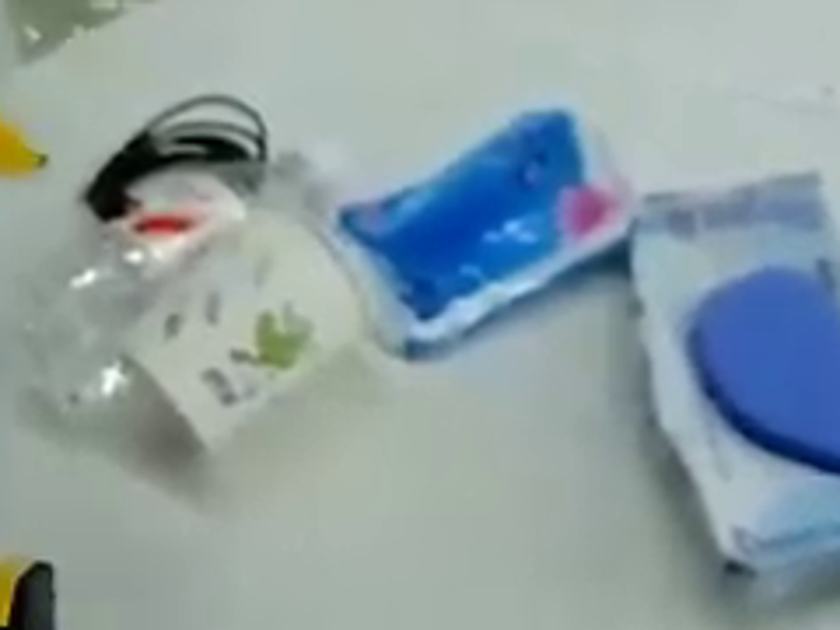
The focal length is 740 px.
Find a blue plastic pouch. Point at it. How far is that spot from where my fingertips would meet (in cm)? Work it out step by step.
Where the fingertips would meet: pixel (536, 552), depth ≈ 12.8 cm
Blue plastic pouch: pixel (523, 208), depth ≈ 34.4 cm
Ahead = object depth - fingertip depth = 34.4 - 12.8 = 21.6 cm
Right of the fingertips ≈ 1.1 cm
Down from the fingertips ≈ -7.4 cm
Straight-line distance = sqrt(ahead^2 + right^2 + down^2) = sqrt(21.6^2 + 1.1^2 + (-7.4)^2) = 22.9 cm
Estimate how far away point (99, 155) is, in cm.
45.3
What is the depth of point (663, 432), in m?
0.259
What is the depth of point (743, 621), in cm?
19.5
